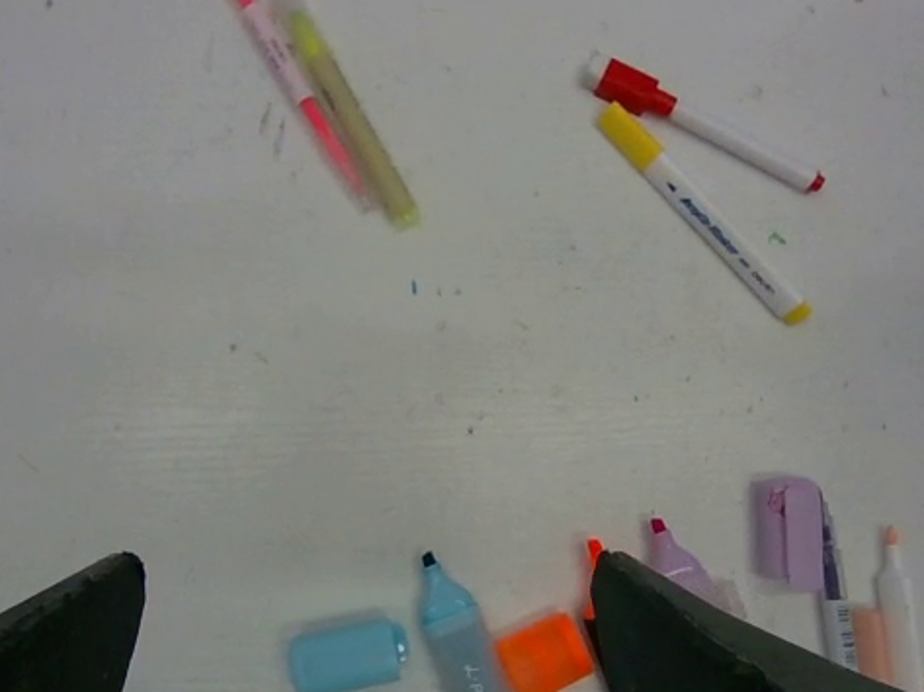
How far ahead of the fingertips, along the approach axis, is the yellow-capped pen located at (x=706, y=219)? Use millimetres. Roughly 200 mm.
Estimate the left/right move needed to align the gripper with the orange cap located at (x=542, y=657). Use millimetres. It comes to 55 mm to the right.
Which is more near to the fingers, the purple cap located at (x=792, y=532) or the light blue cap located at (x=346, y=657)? Looks like the light blue cap.
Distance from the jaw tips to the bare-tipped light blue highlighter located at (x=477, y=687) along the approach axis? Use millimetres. 40 mm forward.
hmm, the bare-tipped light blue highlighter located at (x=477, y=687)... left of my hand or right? Right, as far as I can tell.
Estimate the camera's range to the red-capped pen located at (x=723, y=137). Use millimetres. Estimated at 324 mm.
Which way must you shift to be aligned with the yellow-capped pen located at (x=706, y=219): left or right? Right, that's it.
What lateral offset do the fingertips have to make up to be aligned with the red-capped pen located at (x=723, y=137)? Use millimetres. Roughly 140 mm to the right for the red-capped pen located at (x=723, y=137).
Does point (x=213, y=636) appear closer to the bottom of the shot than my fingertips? Yes.
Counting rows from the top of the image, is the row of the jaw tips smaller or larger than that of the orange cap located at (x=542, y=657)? The row number is smaller for the jaw tips.
